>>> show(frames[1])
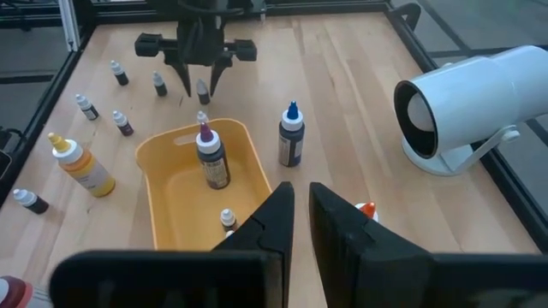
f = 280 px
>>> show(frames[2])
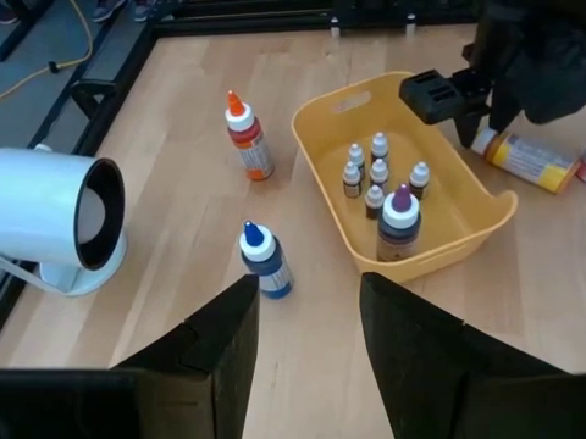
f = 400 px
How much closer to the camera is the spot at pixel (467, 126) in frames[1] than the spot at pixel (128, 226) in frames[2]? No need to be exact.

6in

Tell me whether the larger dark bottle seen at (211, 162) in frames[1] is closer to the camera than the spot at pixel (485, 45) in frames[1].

yes

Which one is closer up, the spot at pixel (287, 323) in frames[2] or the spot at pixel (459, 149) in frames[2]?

the spot at pixel (287, 323) in frames[2]

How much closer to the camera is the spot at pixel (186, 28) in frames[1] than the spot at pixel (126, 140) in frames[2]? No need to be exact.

7in

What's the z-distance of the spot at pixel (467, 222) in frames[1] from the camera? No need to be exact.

15in

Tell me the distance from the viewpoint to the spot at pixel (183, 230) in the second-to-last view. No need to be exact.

14in

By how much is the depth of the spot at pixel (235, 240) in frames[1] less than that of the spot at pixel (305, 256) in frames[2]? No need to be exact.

14in

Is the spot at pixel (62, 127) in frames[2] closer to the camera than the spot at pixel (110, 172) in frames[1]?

no

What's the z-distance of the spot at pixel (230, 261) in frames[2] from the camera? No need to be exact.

17in

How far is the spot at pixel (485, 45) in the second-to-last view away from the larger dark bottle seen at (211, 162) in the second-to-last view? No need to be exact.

104in

